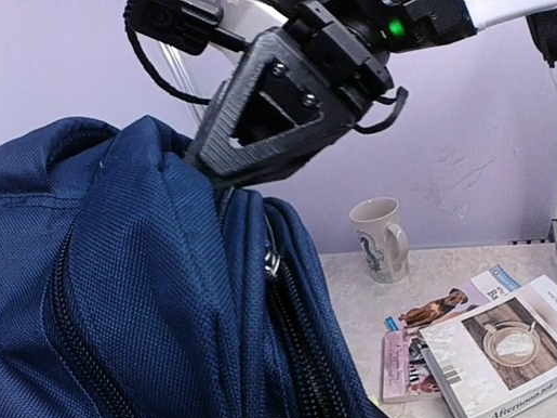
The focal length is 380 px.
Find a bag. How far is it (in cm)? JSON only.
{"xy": [115, 329], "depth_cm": 8.9}
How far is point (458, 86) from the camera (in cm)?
56.2
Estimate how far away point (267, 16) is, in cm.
18.5
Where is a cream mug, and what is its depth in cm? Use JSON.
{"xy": [382, 220], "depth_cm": 60.7}
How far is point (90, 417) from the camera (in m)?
0.094
